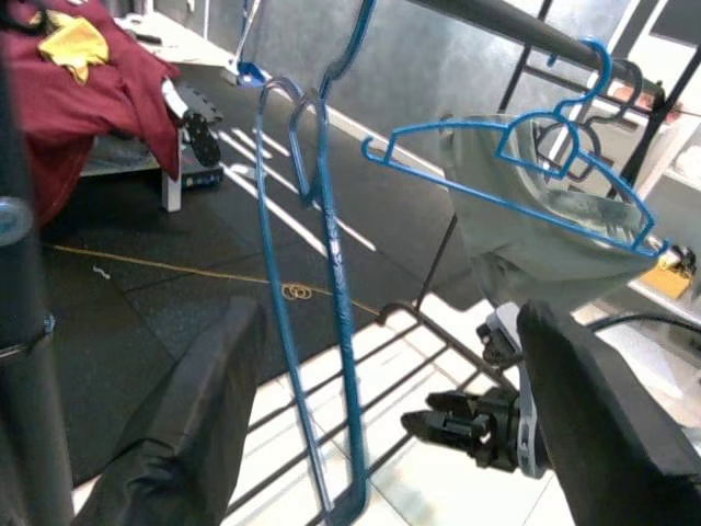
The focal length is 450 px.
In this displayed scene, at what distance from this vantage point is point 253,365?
0.308 feet

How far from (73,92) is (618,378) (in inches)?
47.07

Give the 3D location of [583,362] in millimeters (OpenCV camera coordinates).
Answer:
(40, 17, 78)

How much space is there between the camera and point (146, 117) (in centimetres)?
103.6

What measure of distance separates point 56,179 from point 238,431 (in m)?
1.11

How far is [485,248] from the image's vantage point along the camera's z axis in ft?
2.00

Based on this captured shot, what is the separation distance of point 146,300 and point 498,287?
87.5 cm

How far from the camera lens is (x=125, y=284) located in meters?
1.13

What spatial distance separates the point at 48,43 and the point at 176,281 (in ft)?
2.03

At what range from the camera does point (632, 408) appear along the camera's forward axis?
6.7 cm

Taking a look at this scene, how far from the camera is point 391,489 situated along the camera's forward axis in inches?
36.01

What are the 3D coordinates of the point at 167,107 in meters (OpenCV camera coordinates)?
(-0.450, -0.372, 1.049)

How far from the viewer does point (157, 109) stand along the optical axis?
1045 millimetres

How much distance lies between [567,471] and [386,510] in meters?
0.91

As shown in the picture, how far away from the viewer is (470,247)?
2.086 ft

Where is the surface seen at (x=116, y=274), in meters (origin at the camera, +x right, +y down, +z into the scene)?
(-0.624, 0.028, 1.149)

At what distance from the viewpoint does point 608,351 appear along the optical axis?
7.9cm
